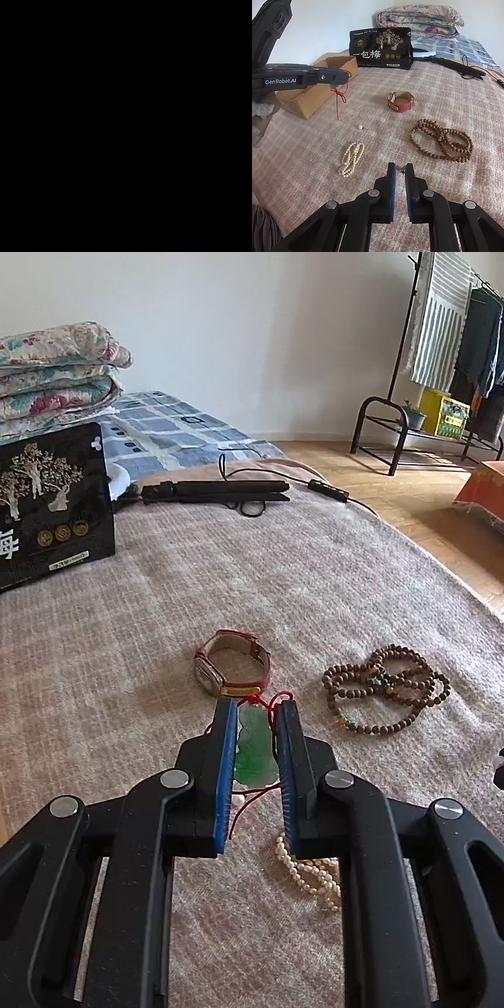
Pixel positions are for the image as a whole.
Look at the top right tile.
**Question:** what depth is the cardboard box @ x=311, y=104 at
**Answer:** 32.1 centimetres

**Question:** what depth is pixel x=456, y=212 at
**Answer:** 5.5 centimetres

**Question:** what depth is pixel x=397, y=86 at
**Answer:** 36.4 centimetres

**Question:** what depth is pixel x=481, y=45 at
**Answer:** 87.7 centimetres

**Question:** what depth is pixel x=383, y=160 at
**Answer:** 21.6 centimetres

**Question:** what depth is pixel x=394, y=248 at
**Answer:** 12.2 centimetres

